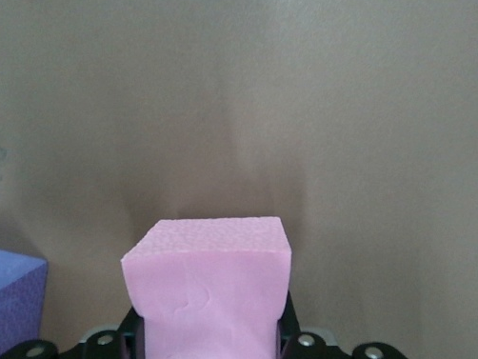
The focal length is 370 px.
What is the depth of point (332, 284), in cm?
19.2
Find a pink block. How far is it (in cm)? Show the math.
Position in the image: (207, 280)
Opposite edges: (137, 311), (282, 311)
Size in the image = 282 - 137 = 145 px
Real size ≈ 5.2 cm
Distance from the camera = focal length × real size / size in the image = 370 × 5.2 / 145 = 13.3 cm
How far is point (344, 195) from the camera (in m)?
0.187
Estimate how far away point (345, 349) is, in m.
0.196
